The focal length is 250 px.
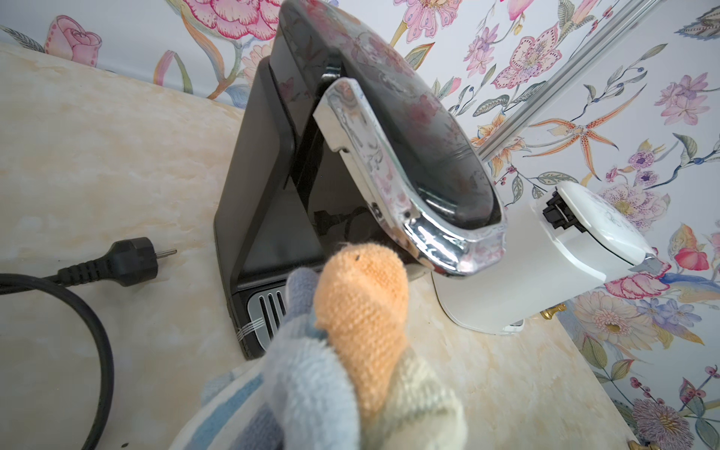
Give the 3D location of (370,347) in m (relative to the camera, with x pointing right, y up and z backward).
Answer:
(0.003, -0.027, -0.056)

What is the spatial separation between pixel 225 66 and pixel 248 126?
0.292 meters

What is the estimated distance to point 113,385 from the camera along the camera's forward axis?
0.184 m

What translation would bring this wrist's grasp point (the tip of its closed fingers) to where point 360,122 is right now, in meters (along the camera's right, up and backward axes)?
(0.001, 0.090, -0.016)

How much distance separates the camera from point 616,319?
583 mm

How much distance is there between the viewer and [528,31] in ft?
1.777

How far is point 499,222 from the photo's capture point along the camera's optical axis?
13.0cm

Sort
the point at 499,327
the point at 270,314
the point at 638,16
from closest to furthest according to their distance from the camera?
1. the point at 270,314
2. the point at 499,327
3. the point at 638,16

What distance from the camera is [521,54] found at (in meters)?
0.584

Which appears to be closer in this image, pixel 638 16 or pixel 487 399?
pixel 487 399

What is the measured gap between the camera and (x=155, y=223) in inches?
10.30

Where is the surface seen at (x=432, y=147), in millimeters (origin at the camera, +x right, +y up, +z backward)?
(36, 32, -121)

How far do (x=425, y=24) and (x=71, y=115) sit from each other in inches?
20.70

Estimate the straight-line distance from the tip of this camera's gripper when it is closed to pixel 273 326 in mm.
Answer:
175

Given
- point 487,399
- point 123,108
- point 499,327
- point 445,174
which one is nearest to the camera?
point 445,174

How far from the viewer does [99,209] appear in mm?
242

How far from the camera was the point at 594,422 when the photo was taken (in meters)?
0.455

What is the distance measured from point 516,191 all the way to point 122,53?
92.0 cm

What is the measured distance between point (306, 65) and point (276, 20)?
331 millimetres

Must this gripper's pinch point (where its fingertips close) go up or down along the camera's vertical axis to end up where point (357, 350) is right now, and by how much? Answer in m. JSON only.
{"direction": "up", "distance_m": 0.023}

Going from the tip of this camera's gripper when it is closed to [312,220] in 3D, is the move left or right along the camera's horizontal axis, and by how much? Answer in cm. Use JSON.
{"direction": "left", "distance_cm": 2.9}

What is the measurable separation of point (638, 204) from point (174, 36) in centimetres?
93.5

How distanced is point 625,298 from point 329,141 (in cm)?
79.6

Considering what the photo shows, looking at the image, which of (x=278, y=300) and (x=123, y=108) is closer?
(x=278, y=300)

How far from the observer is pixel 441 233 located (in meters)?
0.101

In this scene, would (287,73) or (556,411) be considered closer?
(287,73)

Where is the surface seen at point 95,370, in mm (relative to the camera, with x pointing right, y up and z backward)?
(-192, -104, -184)
